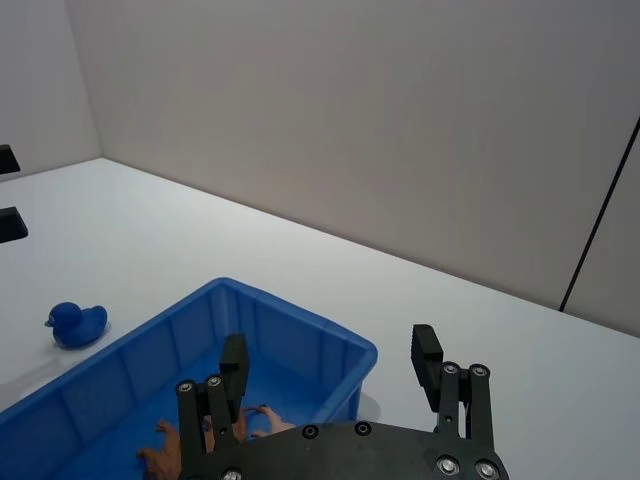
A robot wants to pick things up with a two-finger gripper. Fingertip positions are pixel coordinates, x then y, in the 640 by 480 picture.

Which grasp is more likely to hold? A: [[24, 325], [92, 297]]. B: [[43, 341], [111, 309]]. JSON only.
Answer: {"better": "B", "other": "misses"}

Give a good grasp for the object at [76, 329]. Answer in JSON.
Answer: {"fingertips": [[34, 347], [120, 305]]}

